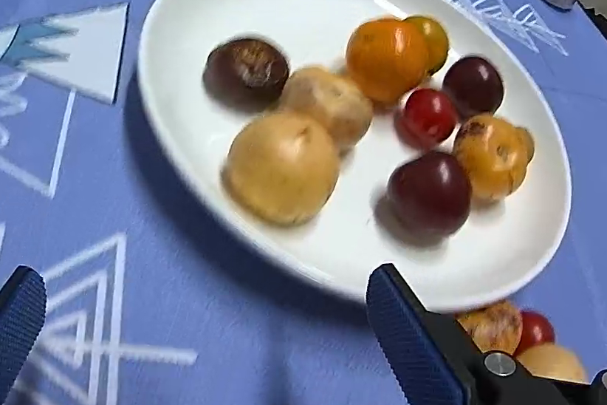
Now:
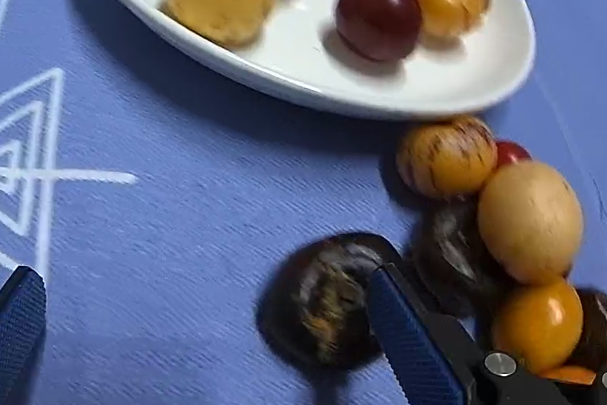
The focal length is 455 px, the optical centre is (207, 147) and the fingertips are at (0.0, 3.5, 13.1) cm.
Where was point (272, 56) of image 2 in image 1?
[327, 236]
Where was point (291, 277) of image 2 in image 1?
out of view
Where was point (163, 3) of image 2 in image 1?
[226, 173]
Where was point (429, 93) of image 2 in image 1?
[470, 272]
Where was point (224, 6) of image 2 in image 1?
[289, 198]
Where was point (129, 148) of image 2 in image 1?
[190, 326]
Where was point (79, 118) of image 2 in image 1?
[141, 291]
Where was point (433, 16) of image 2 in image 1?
[480, 182]
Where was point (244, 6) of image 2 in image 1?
[307, 196]
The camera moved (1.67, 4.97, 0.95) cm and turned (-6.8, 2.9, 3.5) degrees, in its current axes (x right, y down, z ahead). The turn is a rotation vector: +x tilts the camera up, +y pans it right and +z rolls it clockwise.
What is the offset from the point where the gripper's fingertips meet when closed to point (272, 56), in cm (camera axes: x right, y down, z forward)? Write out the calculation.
In image 1: (327, 236)
Lens distortion: small
Without the rotation = (327, 236) rotated by (6.8, -2.9, -3.5) degrees = (304, 174)
Shift in y = 174 - 56 = 118 px
Pixels from centre = 174 - 147 = 27 px
Depth = (focal length * move down - pixels from centre * move ahead) / shift = (455 * 4.97 - 27 * 0.95) / 118 = (2261.35 - 25.65) / 118 = 2235.7 / 118 = 18.9 cm
Right of the camera = (x - centre x) * depth / focal length = (272 - 207) * 18.9 / 455 = 2.7 cm
Down from the camera = (y - centre y) * depth / focal length = (56 - 147) * 18.9 / 455 = -3.8 cm
From the fingertips = (right, down, depth) - fingertips = (2.7, -3.8, 18.9) - (0.0, 3.5, 13.1) = (2.7, -7.3, 5.8) cm
Would closing now pinch that exact spot? no
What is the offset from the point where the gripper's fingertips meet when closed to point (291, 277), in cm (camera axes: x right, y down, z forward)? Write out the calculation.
In image 1: out of view, so can't triangulate
Depth by eye ≈ 12.9 cm
Right of the camera ≈ 2.5 cm
Down from the camera ≈ 3.8 cm
From the fingertips = (right, down, depth) - fingertips = (2.5, 3.8, 12.9) - (0.0, 3.5, 13.1) = (2.5, 0.3, -0.2) cm
Would closing now pinch that exact spot? maybe
